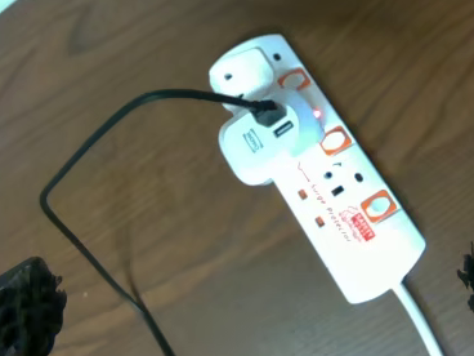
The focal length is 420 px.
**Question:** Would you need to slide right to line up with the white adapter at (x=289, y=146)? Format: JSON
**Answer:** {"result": true}

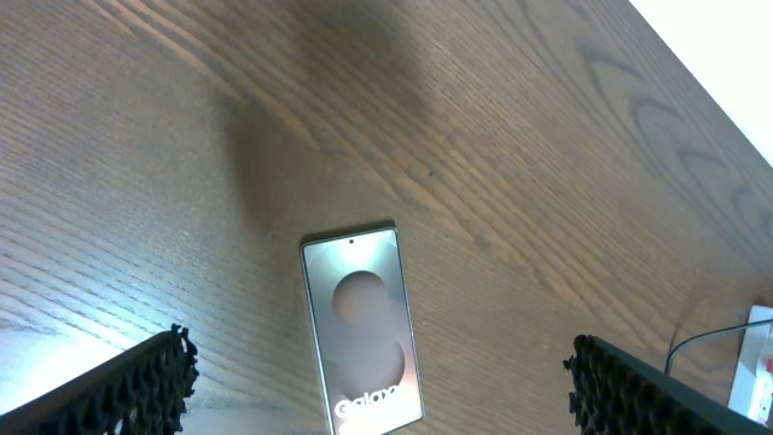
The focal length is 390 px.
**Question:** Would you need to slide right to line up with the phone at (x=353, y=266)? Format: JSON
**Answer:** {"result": false}

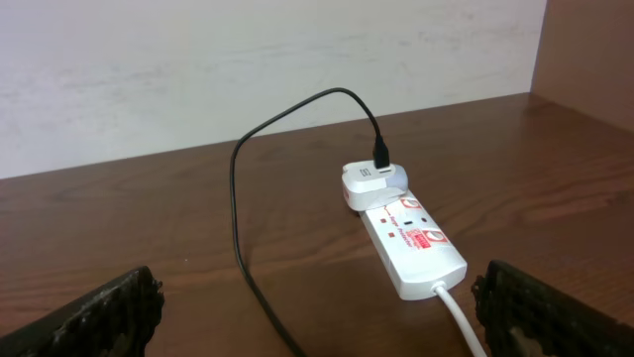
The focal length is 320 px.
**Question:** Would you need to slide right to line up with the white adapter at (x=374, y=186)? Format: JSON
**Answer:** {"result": true}

